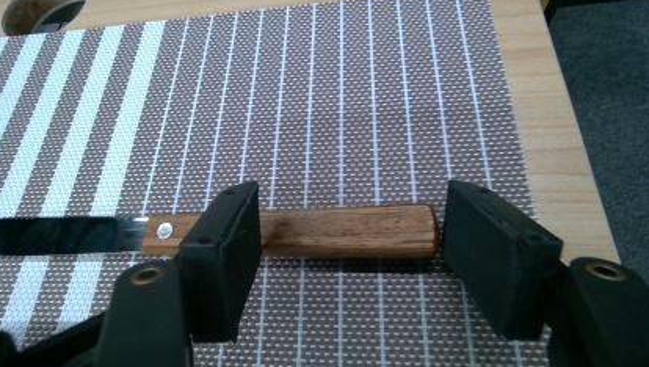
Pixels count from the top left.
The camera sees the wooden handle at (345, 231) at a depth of 11 centimeters.
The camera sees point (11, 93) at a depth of 17 centimeters.
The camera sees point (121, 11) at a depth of 18 centimeters.
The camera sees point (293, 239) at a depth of 11 centimeters.
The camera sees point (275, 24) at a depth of 16 centimeters.
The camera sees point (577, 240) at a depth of 11 centimeters.
